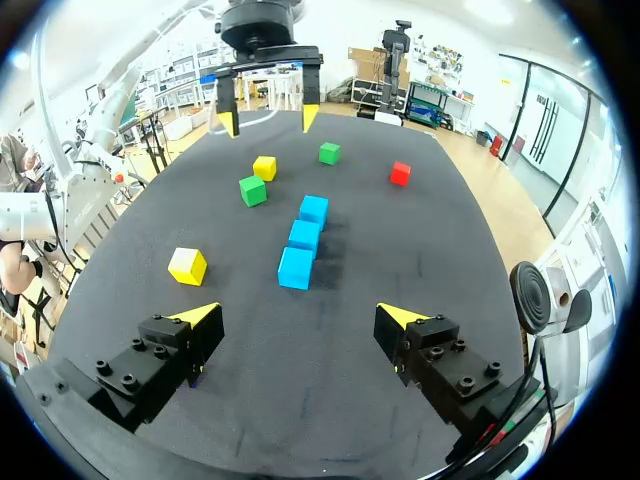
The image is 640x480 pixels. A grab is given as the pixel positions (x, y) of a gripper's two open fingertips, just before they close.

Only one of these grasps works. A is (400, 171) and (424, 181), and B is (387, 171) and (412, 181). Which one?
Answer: B

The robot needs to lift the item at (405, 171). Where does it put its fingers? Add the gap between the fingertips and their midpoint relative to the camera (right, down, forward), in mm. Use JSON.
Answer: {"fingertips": [[386, 172], [412, 183]], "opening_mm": 51, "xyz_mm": [170, -99, 349]}

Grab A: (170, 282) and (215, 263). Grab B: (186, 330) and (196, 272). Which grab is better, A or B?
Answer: A

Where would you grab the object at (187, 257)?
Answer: [[177, 298], [205, 245]]

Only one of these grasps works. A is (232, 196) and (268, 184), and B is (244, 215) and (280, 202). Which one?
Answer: A

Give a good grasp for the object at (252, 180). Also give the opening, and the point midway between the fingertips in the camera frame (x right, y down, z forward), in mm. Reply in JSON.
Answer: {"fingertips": [[236, 201], [269, 189]], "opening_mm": 54, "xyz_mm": [-78, -55, 302]}

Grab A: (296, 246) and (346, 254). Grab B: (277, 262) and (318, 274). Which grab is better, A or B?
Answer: B

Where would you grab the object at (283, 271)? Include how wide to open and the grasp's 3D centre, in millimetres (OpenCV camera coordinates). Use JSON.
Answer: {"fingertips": [[273, 269], [321, 277]], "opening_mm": 51, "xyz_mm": [-10, 43, 218]}

